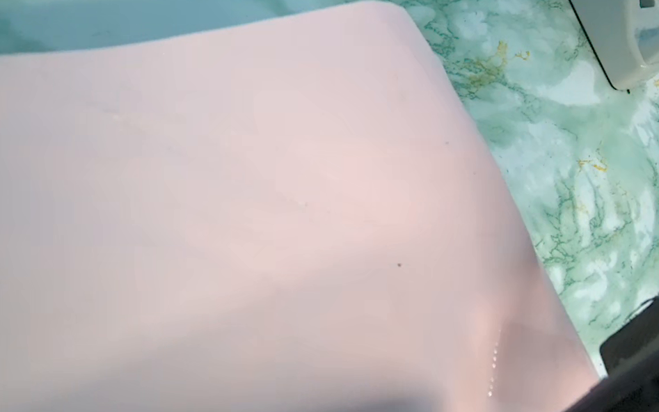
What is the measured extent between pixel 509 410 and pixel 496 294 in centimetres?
2.6

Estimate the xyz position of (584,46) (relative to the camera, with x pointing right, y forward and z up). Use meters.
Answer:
(0.177, 0.296, 0.104)

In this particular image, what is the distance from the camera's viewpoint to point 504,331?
10.8 centimetres

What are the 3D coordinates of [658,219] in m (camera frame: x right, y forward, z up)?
(0.219, 0.272, -0.008)

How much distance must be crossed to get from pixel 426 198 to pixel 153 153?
0.060 m

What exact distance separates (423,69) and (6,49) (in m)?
0.128

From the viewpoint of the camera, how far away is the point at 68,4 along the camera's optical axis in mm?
180

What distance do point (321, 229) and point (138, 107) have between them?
0.046 meters

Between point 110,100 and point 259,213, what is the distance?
0.127 feet

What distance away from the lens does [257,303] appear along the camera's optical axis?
97 millimetres

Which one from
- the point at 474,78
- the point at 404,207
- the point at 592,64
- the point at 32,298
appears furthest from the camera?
the point at 592,64

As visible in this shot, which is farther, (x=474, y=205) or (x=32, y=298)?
(x=474, y=205)

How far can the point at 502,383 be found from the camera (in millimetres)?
105

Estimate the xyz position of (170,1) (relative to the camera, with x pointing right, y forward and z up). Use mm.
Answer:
(-56, 194, 71)

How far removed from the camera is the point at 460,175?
0.123 metres

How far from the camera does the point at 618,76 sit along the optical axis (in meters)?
0.289

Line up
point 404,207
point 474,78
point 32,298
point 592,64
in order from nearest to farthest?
point 32,298
point 404,207
point 474,78
point 592,64

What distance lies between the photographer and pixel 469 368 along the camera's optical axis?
10.3 cm

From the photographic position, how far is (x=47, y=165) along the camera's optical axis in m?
0.100

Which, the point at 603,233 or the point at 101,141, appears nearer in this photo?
the point at 101,141

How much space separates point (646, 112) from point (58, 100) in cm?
34.7

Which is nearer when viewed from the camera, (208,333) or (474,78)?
(208,333)

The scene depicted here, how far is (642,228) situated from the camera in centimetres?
26.3
